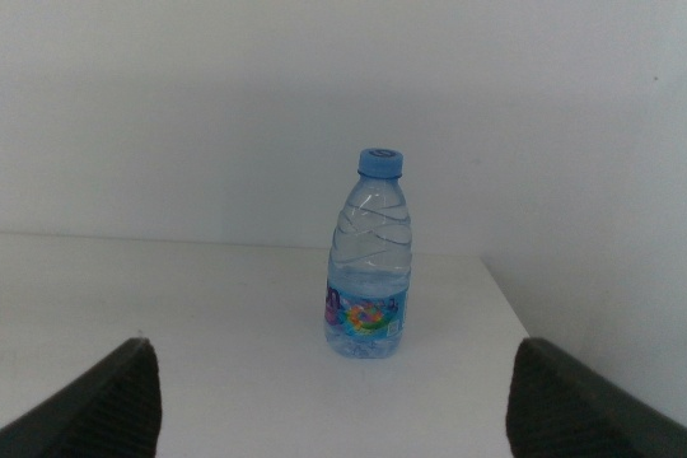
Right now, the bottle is 32.0 cm from the gripper tips.
